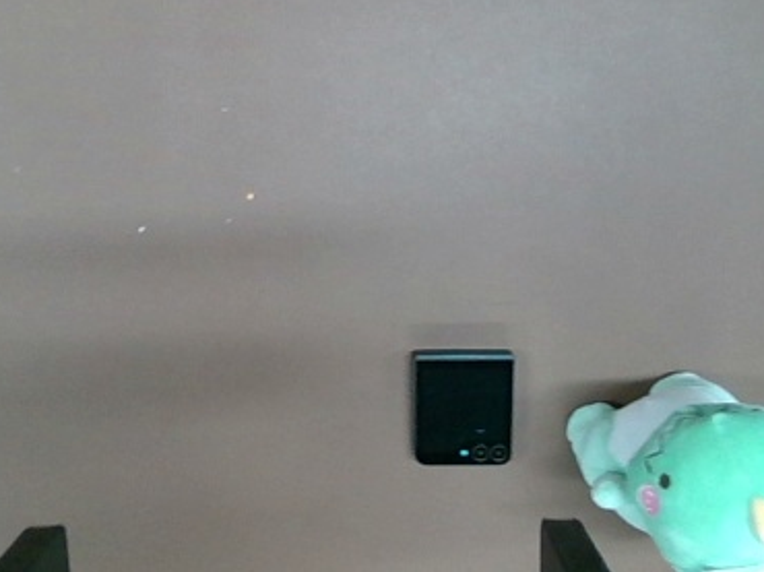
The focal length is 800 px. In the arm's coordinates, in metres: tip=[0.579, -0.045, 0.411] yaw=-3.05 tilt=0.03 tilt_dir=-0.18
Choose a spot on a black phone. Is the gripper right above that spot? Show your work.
Black phone: at (461, 387)
Where the gripper would land: (355, 268)
Error right in the image ~ 0.076 m
Error up in the image ~ -0.084 m
Image right, in the arm's axes = (cos(yaw), sin(yaw)) = (cos(-3.05), sin(-3.05)) = (-0.996, -0.091)
Image up, in the arm's axes = (-sin(yaw), cos(yaw)) = (0.091, -0.996)
Move = error right * image right + error up * image up = 0.076 * (-0.996, -0.091) + (-0.084) * (0.091, -0.996) = (-0.083, 0.077) m
New position = tip + move = (0.579, -0.045) + (-0.083, 0.077) = (0.496, 0.032) m
Distance to move = sqrt((-0.083)**2 + 0.077**2) = 0.113 m
Lined up (within 0.02 m)? 0.113 >= 0.02, so no
